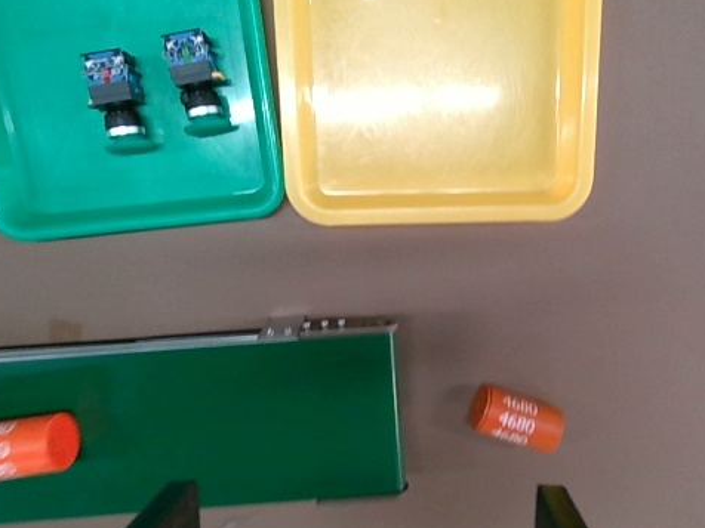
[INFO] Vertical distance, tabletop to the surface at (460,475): 0 millimeters.
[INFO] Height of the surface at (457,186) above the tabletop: 0 millimeters.
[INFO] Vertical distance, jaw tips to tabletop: 379 millimeters.
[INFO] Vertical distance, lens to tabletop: 526 millimeters.
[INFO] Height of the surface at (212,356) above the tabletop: 68 millimeters.
